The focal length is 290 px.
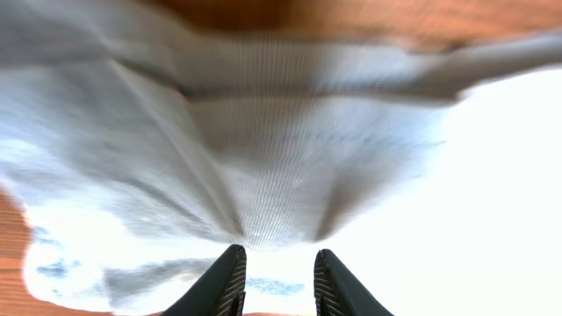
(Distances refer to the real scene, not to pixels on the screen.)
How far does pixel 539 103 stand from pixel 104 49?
0.135 meters

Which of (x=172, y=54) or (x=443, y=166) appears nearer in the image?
(x=172, y=54)

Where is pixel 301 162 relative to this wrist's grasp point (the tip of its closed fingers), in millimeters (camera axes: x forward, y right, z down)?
(10, 8, -32)

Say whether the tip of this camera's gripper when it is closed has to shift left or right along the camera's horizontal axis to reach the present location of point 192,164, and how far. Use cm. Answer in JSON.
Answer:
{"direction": "left", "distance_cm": 3.3}

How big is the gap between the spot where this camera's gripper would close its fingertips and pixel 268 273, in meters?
0.059

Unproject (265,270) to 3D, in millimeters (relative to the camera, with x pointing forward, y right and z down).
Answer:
(147, -8, 58)

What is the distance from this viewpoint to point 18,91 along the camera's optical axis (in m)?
0.093

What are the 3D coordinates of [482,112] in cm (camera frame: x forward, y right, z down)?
(9.2, 6.6, -1.5)

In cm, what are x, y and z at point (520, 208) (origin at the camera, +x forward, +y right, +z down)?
(11.9, 10.1, 2.1)

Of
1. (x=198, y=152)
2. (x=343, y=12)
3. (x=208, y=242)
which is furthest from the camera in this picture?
(x=208, y=242)

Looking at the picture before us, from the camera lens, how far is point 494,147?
10.0 cm

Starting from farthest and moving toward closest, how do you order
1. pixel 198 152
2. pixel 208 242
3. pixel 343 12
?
pixel 208 242, pixel 198 152, pixel 343 12

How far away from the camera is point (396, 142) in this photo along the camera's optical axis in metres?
0.100

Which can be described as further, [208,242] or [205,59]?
[208,242]

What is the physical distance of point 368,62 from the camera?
84 mm

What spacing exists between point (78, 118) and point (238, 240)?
0.262 feet

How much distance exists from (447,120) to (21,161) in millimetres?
157

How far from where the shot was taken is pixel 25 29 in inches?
3.19

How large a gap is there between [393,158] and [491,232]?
0.224ft

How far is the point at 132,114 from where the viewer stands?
0.096 meters

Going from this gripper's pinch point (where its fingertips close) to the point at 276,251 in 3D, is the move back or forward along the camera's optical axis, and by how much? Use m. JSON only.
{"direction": "forward", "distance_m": 0.042}

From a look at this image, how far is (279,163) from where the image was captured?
106mm

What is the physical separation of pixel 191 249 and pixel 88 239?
0.049 m

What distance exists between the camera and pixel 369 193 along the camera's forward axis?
11.4 cm

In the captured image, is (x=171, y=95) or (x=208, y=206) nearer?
(x=171, y=95)

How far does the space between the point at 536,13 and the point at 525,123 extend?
0.118ft

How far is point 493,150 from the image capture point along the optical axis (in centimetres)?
10.1
